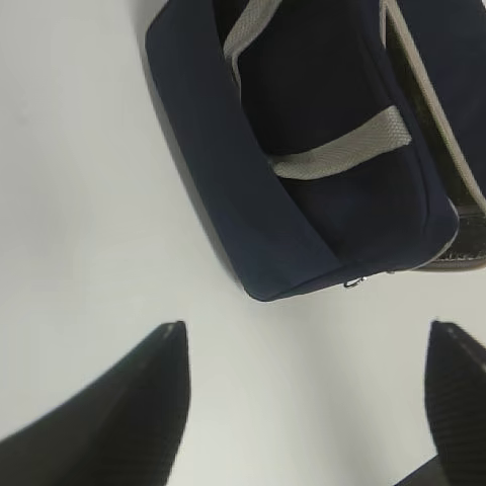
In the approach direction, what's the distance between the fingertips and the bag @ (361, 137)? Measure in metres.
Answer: ~0.160 metres
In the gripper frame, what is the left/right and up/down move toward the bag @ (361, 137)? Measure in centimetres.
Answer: 3.4 centimetres to the right, 2.3 centimetres up
